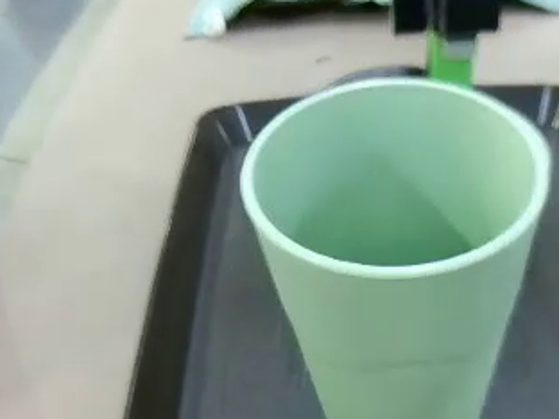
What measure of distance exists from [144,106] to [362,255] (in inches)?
13.67

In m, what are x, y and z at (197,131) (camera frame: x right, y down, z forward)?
(-0.058, -0.055, 0.456)

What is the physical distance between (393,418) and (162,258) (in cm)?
18.8

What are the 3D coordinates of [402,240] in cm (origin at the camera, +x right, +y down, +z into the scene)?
(4.9, 1.2, 25.5)

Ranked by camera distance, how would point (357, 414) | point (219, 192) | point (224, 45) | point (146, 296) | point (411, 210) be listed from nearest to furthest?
1. point (357, 414)
2. point (411, 210)
3. point (146, 296)
4. point (219, 192)
5. point (224, 45)

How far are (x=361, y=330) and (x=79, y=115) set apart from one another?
1.462ft

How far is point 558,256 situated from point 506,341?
0.072 metres

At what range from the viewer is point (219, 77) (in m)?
0.564

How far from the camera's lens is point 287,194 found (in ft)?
0.702

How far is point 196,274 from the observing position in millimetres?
382

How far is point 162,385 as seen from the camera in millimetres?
316

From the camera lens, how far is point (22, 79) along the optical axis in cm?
285.1

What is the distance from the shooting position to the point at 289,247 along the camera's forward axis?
0.167 meters

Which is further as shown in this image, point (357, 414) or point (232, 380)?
point (232, 380)

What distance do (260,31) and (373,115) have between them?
0.424m

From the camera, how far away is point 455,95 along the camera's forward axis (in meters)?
0.208

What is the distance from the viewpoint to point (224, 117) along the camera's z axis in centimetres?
47.5

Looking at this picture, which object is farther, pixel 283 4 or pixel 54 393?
pixel 283 4

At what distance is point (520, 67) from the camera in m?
0.518

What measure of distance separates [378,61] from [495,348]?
385 millimetres

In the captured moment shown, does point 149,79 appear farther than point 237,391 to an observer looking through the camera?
Yes

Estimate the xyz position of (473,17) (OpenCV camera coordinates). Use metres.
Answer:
(0.088, -0.090, 0.283)

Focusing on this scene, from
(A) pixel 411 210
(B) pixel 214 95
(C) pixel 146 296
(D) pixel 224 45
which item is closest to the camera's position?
(A) pixel 411 210
